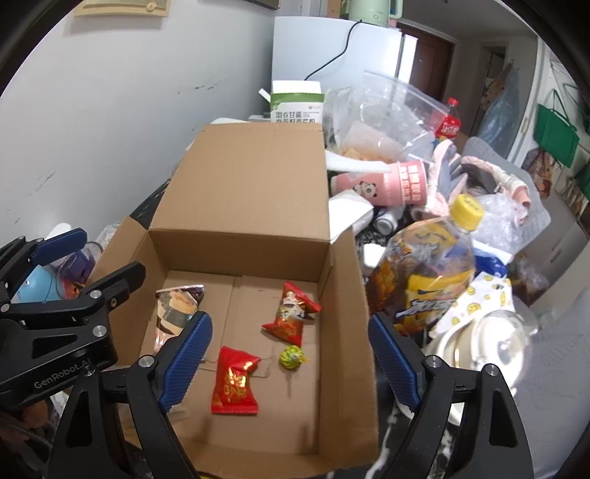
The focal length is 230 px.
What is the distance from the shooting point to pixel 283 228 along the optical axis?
26.0cm

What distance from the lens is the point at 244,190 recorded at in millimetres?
286

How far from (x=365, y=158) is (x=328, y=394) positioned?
437mm

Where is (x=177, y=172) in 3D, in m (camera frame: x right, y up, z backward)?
(-0.172, 0.121, -0.301)

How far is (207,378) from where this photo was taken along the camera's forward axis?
8.76 inches

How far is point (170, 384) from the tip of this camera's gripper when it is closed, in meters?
0.080

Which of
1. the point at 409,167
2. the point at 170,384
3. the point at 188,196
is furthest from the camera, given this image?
the point at 409,167

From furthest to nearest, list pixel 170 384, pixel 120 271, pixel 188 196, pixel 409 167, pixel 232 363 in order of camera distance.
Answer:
1. pixel 409 167
2. pixel 188 196
3. pixel 232 363
4. pixel 120 271
5. pixel 170 384

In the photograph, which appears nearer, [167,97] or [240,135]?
[240,135]

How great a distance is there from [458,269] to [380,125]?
355 mm

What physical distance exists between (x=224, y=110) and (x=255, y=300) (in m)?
0.653

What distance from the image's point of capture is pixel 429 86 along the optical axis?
86.15 inches

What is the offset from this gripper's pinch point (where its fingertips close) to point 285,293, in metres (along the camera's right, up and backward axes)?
(-0.007, -0.014, -0.141)

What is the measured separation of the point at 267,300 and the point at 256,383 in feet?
0.362

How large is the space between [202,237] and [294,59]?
770 millimetres

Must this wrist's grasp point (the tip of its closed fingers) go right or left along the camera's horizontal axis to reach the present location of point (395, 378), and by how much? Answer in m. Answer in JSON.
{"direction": "right", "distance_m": 0.042}

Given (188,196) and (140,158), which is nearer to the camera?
(188,196)

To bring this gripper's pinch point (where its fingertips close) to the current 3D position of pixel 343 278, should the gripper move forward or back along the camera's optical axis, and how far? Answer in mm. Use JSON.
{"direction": "forward", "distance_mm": 83}

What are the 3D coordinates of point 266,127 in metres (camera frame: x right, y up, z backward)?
(-0.042, 0.224, -0.364)

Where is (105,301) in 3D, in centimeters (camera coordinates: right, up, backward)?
(-9.6, -2.6, -8.7)

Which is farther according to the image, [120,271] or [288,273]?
[288,273]

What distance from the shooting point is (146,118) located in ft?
1.193

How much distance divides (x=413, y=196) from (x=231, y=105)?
662 millimetres

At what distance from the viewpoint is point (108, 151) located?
30.6 cm

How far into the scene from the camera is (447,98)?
6.809 ft

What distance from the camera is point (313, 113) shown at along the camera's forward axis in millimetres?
474

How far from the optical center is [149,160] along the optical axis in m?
0.425
